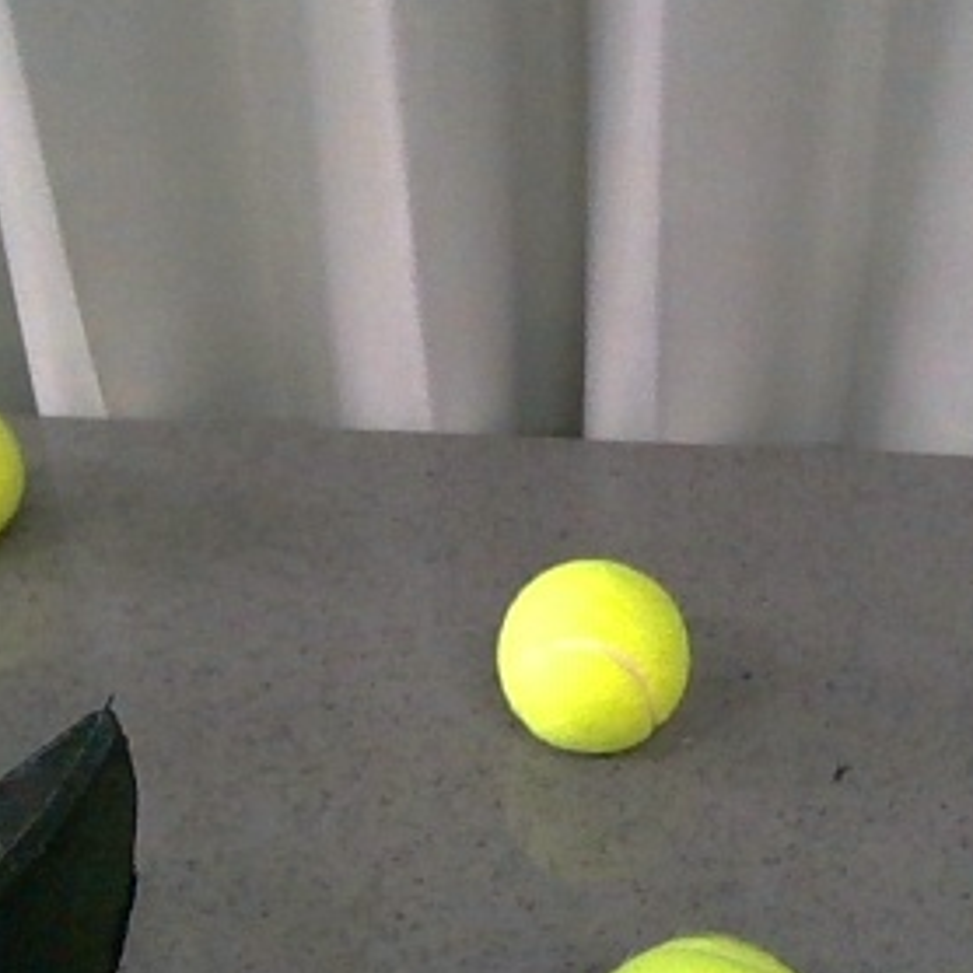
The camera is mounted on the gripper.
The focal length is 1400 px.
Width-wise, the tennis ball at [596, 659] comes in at 6.5 centimetres.
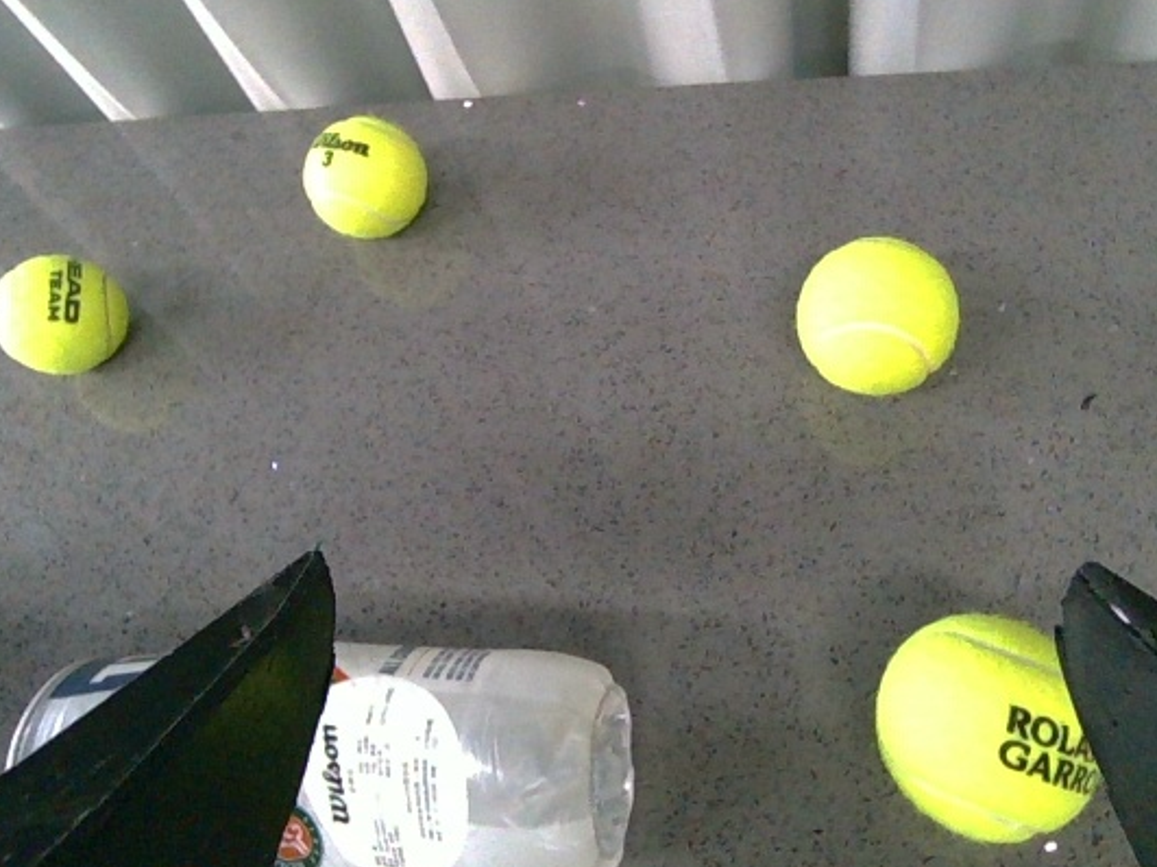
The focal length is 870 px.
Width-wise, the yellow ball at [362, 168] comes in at 6.7 centimetres.
